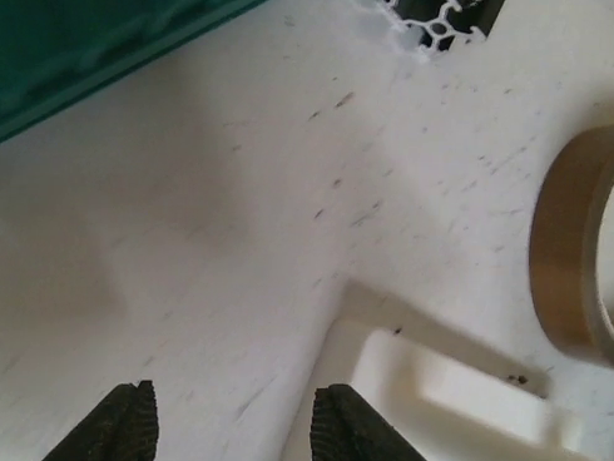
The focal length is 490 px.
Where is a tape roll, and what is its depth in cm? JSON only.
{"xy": [583, 176], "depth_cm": 17.4}
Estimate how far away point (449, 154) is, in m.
0.16
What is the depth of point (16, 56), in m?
0.06
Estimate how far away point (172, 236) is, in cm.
12.0
